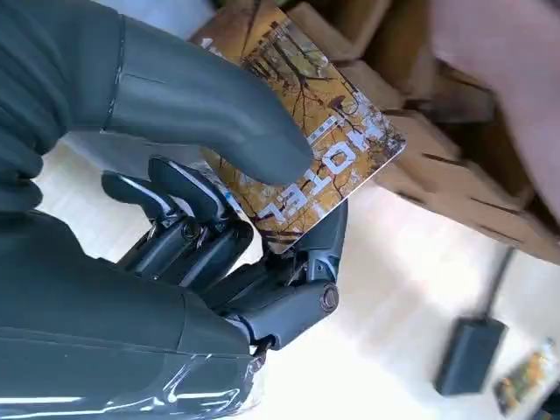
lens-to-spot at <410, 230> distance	34.9 centimeters
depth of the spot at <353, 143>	12.4 centimeters
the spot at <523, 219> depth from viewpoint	14.5 centimeters
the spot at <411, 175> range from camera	21.7 centimeters
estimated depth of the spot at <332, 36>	15.0 centimeters
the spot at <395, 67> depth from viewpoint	15.3 centimeters
